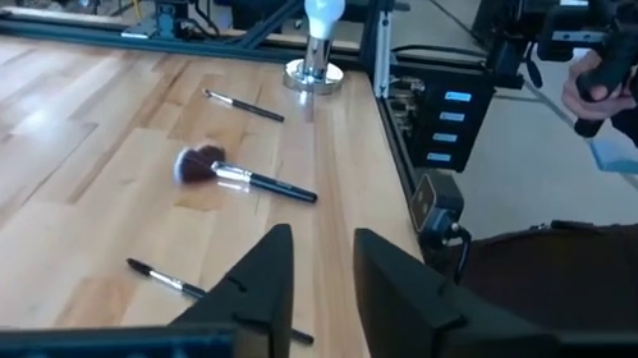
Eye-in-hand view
> distance camera the fluffy brush @ column 212, row 169
Depth: 0.423 metres.
> Work out how far the point at column 50, row 221 is from the camera's viewpoint.
Estimated at 0.339 metres.
> Can you tell how far the point at column 537, row 215 is from the camera?
It's about 1.839 metres away.
> Estimate the distance between the camera and the point at column 230, row 163.
0.451 metres or so.
> Out of the point at column 518, row 170 and the point at column 363, row 257, which one is the farther away?
The point at column 518, row 170 is the more distant one.
> Is the point at column 540, row 96 or the point at column 509, row 156 the nearer one?
Looks like the point at column 509, row 156.
